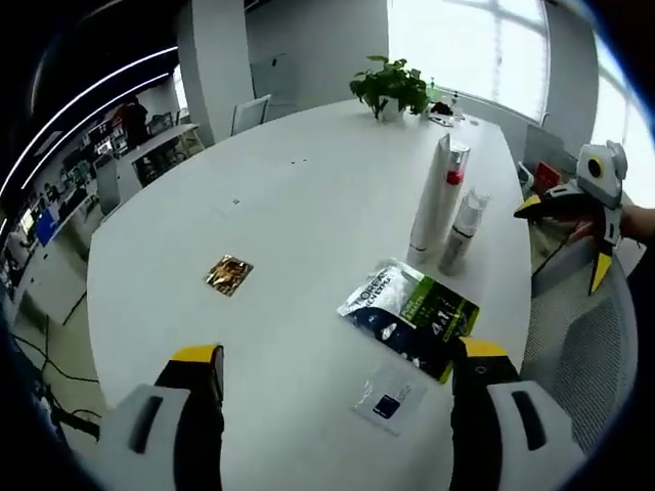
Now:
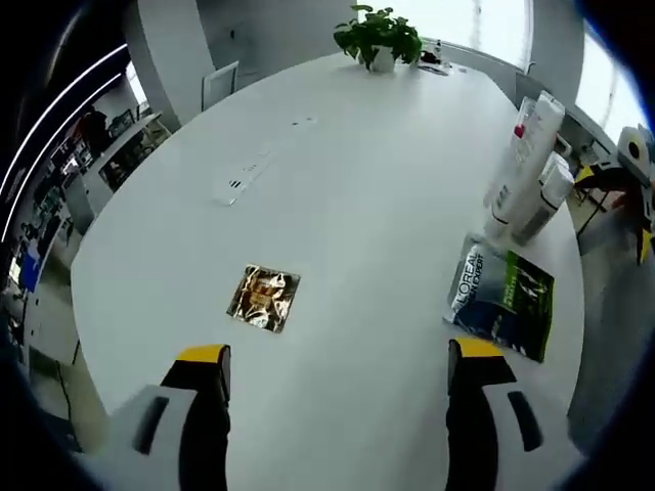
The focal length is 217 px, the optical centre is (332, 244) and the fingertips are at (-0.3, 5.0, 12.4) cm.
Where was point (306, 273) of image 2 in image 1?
[259, 265]
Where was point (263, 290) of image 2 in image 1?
[229, 270]
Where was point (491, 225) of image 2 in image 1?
[412, 253]
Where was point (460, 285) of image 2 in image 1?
[362, 292]
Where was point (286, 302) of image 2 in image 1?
[239, 278]
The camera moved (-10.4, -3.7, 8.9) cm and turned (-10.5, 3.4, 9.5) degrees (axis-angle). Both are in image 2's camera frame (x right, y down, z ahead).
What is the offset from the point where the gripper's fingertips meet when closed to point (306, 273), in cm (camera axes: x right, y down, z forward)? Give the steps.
In image 1: (259, 265)
Lens distortion: too large to triangulate
Depth by eye ≈ 22.3 cm
Right of the camera = (x - centre x) · depth / focal length = (306 - 332) · 22.3 / 217 = -2.7 cm
Down from the camera = (y - centre y) · depth / focal length = (273 - 244) · 22.3 / 217 = 3.0 cm
Offset = (right, down, depth) - fingertips = (-2.7, 3.0, 22.3) - (-0.3, 5.0, 12.4) = (-2.4, -2.0, 9.9) cm
Between the fingers? no
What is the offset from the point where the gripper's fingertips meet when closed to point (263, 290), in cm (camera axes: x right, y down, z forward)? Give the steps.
In image 1: (229, 270)
Lens distortion: too large to triangulate
Depth by eye ≈ 21.6 cm
Right of the camera ≈ -7.3 cm
Down from the camera ≈ 4.9 cm
Offset = (right, down, depth) - fingertips = (-7.3, 4.9, 21.6) - (-0.3, 5.0, 12.4) = (-7.0, -0.1, 9.2) cm
Between the fingers? no
